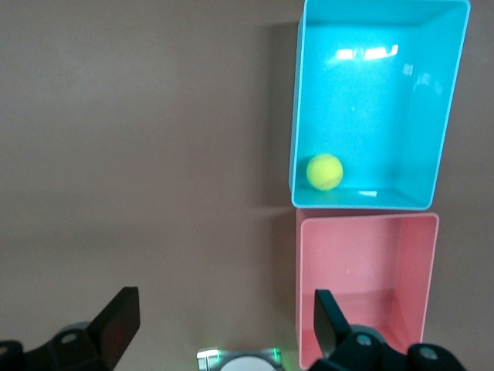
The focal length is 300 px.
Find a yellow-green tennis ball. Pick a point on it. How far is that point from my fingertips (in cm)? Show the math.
Where the fingertips would meet: pixel (229, 295), depth ≈ 16.4 cm
Yellow-green tennis ball: pixel (325, 168), depth ≈ 48.7 cm
Ahead = object depth − fingertip depth = 48.7 − 16.4 = 32.3 cm
Right of the fingertips ≈ 13.5 cm
Down from the fingertips ≈ -9.0 cm
Straight-line distance = √(ahead² + right² + down²) = √(32.3² + 13.5² + (-9.0)²) = 36.1 cm
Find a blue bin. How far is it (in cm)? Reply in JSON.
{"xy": [378, 61], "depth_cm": 50.6}
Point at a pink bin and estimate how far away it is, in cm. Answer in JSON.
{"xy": [373, 259], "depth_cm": 59.3}
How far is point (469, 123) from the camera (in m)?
0.531
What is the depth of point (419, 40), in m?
0.488
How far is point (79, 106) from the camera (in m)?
0.507
